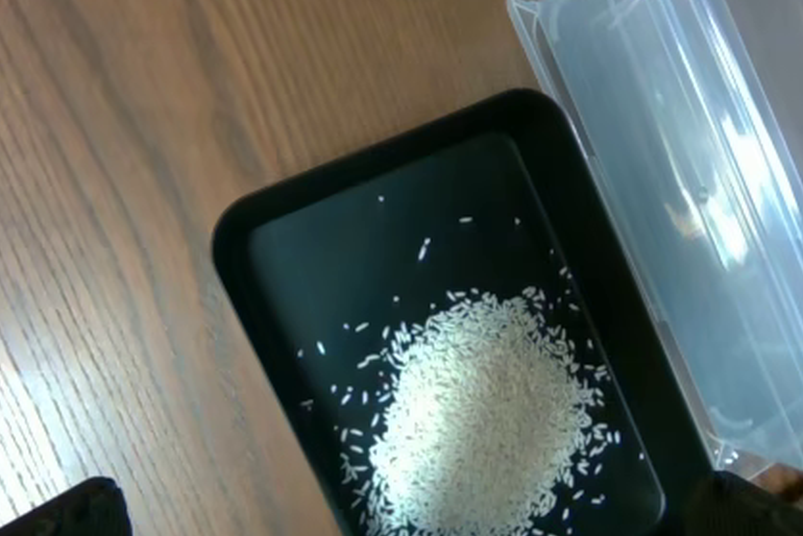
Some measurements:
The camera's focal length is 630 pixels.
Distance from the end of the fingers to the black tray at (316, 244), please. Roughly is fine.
about 9 in
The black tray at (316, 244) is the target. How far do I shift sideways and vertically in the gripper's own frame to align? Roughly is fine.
left: 2 in, down: 2 in
